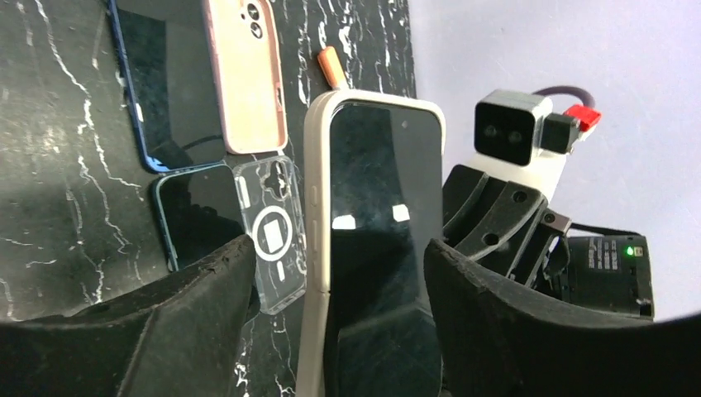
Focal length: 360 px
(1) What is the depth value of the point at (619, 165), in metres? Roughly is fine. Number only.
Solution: 0.58
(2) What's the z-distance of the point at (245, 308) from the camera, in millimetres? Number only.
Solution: 136
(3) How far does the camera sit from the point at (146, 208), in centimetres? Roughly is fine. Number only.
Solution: 26
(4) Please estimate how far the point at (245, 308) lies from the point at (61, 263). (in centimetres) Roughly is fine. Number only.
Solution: 16
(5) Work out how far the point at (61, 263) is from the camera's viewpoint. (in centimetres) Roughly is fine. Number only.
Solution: 22
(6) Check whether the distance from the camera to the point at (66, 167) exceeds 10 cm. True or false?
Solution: true
